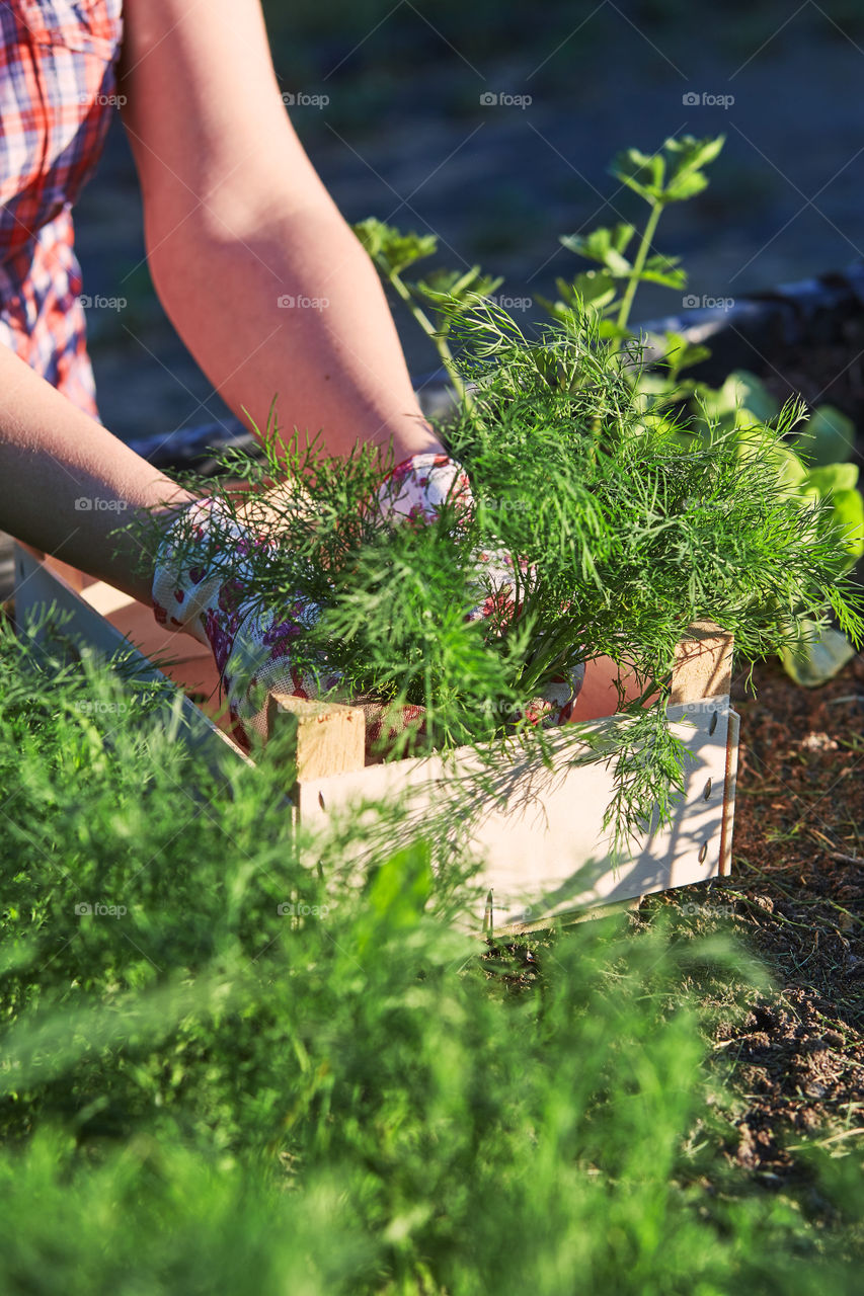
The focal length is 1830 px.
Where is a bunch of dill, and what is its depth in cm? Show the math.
Position in the image: (560, 538)
Edge pixels: (249, 559), (841, 549)
Size in pixels = sqrt((841 - 249)**2 + (559 - 549)**2) = 592 px
Physical size ~ 32.3 cm
Depth = focal length * physical size / size in pixels = 1830 * 32.3 / 592 = 99.8 cm
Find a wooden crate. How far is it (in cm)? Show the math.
Position in the image: (508, 800)
Edge pixels: (16, 614), (726, 846)
Size in pixels = sqrt((726 - 16)**2 + (846 - 614)**2) = 747 px
Physical size ~ 43.1 cm
Depth = focal length * physical size / size in pixels = 1830 * 43.1 / 747 = 105.6 cm
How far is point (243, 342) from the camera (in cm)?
127.4
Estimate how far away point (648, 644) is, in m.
1.02
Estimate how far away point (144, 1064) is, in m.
0.86
